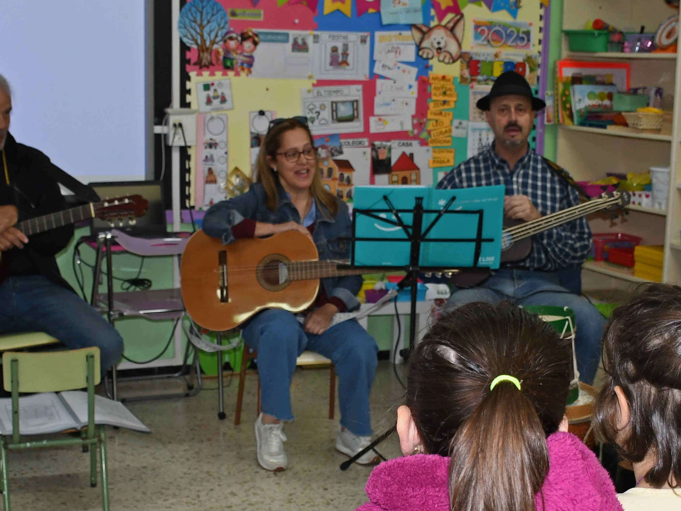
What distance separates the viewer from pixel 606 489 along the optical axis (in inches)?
47.2

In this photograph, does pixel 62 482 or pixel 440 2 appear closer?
pixel 62 482

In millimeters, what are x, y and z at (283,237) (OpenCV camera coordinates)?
(-203, -63, 3651)

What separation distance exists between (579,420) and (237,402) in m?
1.57

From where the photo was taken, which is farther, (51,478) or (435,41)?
(435,41)

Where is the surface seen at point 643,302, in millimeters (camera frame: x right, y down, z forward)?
(459, 71, 1607)

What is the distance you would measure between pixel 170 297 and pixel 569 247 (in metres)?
1.54

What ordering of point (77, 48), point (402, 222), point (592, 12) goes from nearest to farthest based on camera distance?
point (402, 222), point (77, 48), point (592, 12)

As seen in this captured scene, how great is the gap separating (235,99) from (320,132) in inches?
17.0

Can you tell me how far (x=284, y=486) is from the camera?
11.2ft

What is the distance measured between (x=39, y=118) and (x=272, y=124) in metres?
0.98

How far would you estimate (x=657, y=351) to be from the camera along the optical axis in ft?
4.96

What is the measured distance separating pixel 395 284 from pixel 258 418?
124 cm

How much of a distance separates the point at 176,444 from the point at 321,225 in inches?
37.8

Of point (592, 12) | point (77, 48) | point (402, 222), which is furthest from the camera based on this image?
point (592, 12)

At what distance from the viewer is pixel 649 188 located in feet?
15.8

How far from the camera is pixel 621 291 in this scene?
4.97 metres

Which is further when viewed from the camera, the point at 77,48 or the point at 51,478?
the point at 77,48

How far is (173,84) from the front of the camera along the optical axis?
168 inches

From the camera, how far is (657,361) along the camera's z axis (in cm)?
151

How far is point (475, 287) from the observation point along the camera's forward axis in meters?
3.84

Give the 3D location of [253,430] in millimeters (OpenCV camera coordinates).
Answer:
(-335, 671, 3940)

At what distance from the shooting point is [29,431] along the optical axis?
297 centimetres
